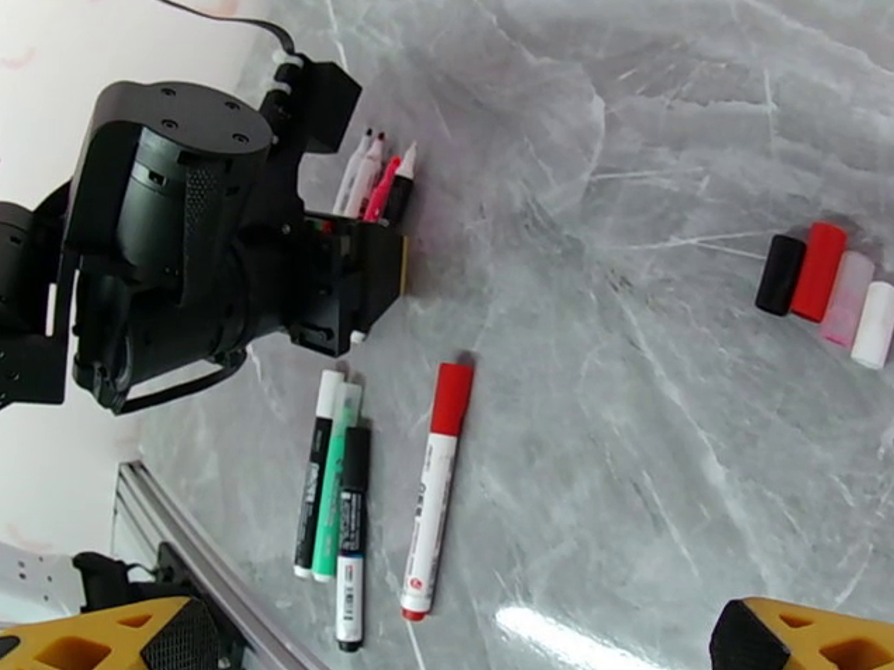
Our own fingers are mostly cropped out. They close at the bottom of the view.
Compute the displacement from the fingertips to the translucent white cap at column 884, row 298 in the end-effector frame. Give it in cm. Positive means right and down and forward.
+15.8, -1.9, +11.1
Side offset from my fingertips to the pink marker at column 377, row 202? Give it in cm. Positive means right.
-5.8
Give me the side offset to the short red plastic cap at column 454, row 378, measured from the fingertips. Give it in cm. Positive means right.
-0.6
